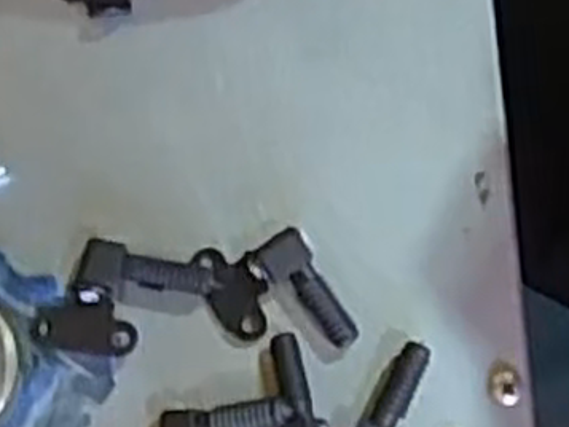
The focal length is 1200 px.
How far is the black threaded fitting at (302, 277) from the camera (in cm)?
33.1
